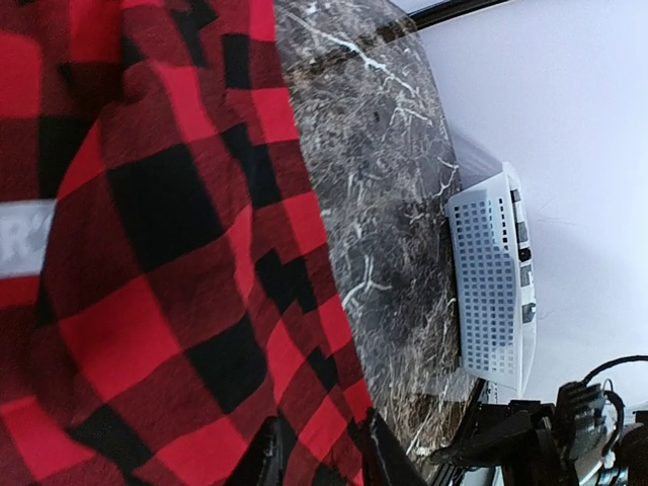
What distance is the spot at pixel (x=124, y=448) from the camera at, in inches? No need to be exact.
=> 5 inches
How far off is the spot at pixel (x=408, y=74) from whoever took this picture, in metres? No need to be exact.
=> 0.46 metres
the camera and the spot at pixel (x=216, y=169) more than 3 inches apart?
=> yep
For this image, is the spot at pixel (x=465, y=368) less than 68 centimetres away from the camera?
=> yep
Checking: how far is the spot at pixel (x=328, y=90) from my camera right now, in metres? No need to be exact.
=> 0.29 metres
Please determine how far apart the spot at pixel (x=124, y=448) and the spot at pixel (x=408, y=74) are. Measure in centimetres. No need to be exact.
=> 53 centimetres
